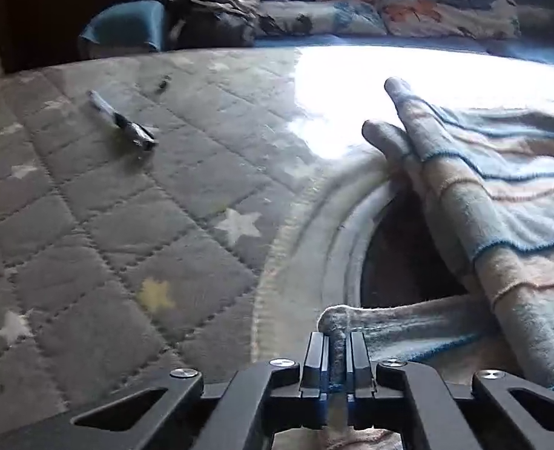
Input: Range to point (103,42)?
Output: 1.179 metres
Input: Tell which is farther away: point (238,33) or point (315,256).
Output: point (238,33)
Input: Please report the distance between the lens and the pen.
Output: 0.329 metres
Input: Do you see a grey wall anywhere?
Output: nope
